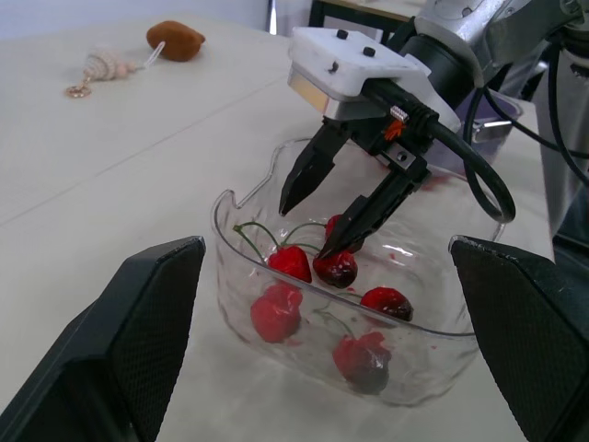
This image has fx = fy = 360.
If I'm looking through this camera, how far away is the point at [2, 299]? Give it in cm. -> Somewhere near 20.4 cm.
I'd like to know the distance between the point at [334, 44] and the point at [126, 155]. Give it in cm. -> It comes to 26.0 cm.
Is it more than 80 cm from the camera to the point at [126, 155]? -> No
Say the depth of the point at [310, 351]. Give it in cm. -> 20.3 cm from the camera.
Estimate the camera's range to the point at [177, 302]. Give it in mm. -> I'd estimate 78 mm.
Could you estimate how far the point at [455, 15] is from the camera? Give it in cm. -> That's 19.1 cm.
